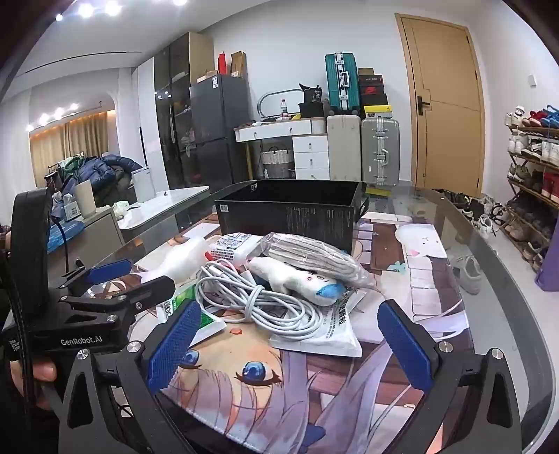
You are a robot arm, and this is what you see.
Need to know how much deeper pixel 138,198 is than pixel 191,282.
0.951 m
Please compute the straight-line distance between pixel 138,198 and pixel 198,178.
1.482 m
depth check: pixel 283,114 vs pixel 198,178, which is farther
pixel 198,178
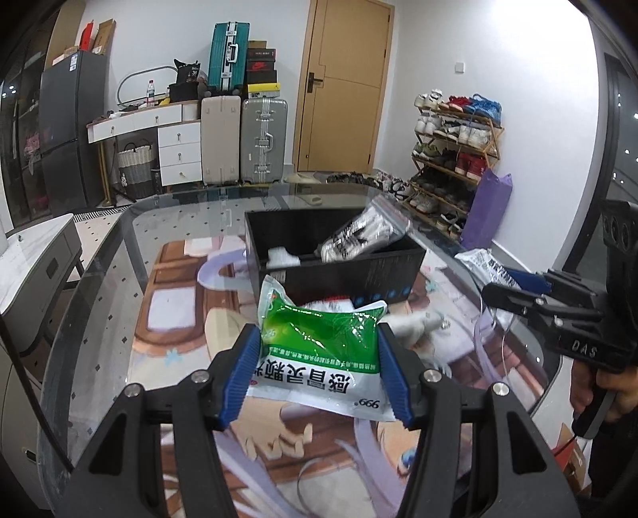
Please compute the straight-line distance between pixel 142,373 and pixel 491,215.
1.669 m
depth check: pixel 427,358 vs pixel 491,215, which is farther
pixel 491,215
